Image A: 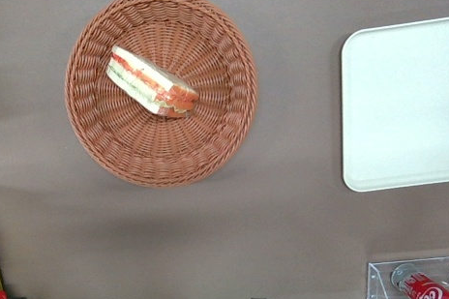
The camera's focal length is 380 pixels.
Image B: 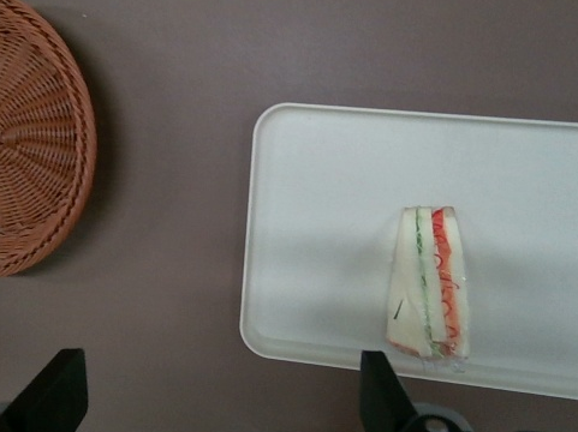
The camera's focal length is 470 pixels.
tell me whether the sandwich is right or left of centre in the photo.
right
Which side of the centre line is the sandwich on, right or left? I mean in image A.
left
